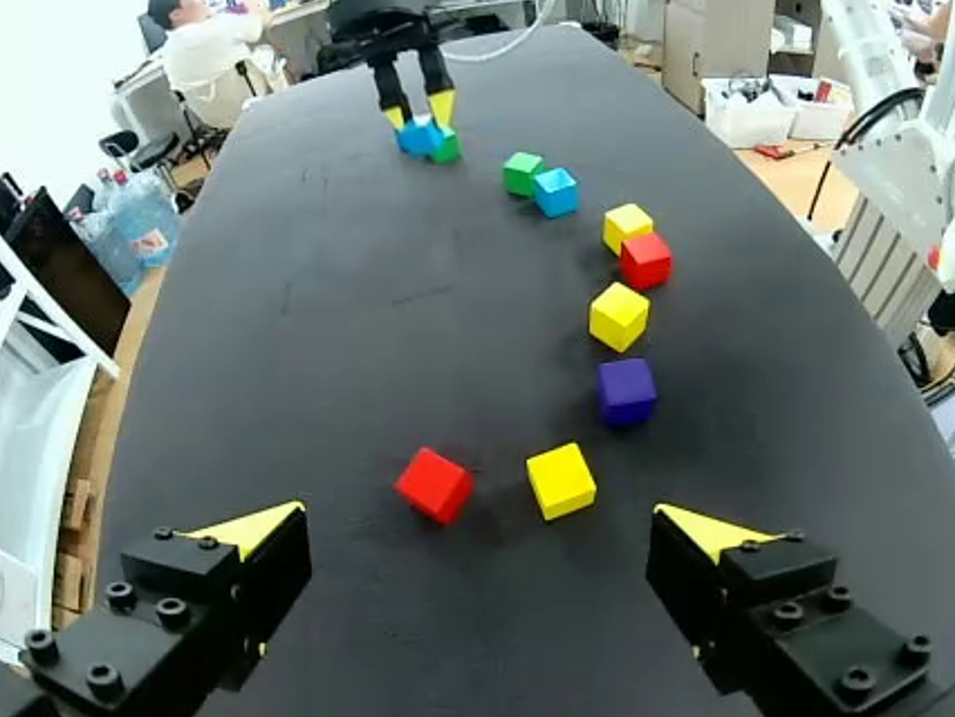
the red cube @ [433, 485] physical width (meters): 0.037
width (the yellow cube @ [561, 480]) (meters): 0.032
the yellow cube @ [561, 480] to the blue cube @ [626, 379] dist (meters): 0.075
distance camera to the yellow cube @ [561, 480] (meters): 0.246
